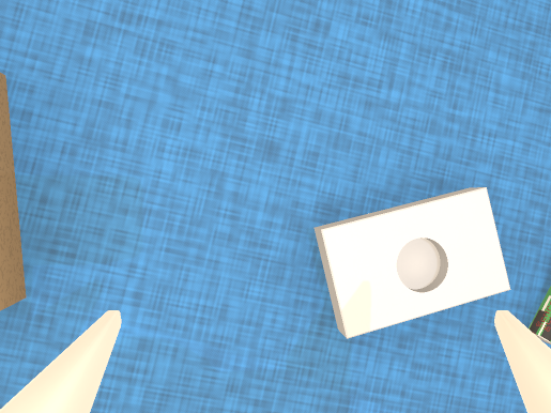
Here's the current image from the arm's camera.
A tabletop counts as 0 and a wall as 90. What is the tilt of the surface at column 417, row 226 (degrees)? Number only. 0
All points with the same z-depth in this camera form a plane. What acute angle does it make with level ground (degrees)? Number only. 6
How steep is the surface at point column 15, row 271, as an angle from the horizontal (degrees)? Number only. 90
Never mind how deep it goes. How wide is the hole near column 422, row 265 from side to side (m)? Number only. 0.02
